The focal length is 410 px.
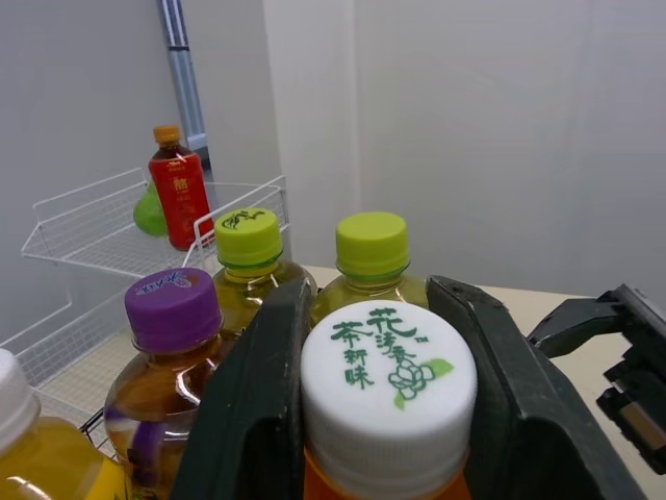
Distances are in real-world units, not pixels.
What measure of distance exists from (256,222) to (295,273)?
0.104 feet

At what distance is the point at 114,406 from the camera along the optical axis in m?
0.14

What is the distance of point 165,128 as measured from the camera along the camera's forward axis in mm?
465

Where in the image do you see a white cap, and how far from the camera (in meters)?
(387, 383), 0.066 meters

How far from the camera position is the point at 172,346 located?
0.13 meters

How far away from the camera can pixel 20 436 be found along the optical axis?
11.8 centimetres

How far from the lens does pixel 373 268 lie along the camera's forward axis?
0.506ft

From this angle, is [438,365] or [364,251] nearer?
[438,365]

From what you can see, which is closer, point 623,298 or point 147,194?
point 623,298

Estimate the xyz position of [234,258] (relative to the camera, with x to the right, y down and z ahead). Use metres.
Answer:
(-0.044, 0.004, 0.180)

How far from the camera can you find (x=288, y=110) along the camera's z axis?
0.87 metres

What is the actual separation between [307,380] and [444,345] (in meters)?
0.03

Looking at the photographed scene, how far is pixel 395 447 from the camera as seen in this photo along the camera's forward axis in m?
0.06

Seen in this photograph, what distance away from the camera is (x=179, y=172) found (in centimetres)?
47.6

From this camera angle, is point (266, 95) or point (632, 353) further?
point (266, 95)

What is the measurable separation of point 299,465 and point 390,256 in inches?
3.86

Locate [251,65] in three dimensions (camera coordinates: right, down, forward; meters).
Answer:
(-0.166, -0.369, 0.812)
